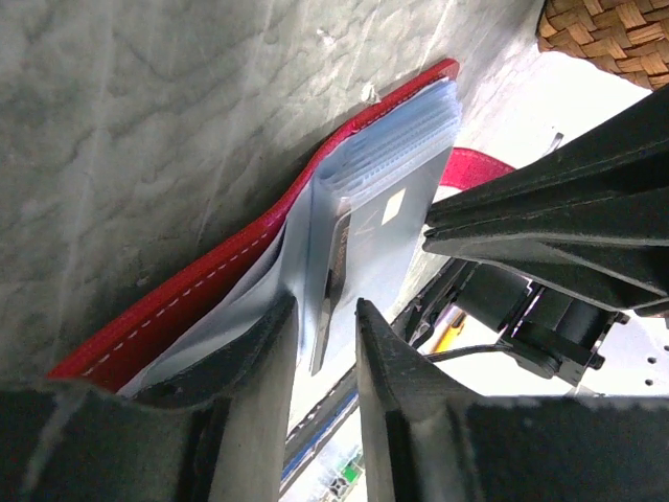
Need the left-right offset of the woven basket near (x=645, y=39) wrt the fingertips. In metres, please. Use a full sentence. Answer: To be in line with the woven basket near (x=645, y=39), the fingertips should slide 0.133 m right.
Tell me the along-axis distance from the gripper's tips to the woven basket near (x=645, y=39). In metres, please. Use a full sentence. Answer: The along-axis distance from the fingertips to the woven basket near (x=645, y=39) works out to 0.111 m.
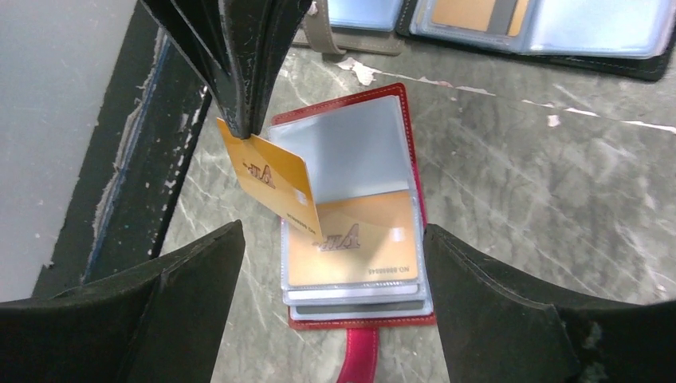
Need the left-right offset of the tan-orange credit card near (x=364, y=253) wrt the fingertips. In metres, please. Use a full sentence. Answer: To be in line with the tan-orange credit card near (x=364, y=253), the fingertips should slide 0.018 m right.
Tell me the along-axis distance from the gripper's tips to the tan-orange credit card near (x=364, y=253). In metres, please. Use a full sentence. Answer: The along-axis distance from the fingertips to the tan-orange credit card near (x=364, y=253) works out to 0.028 m.
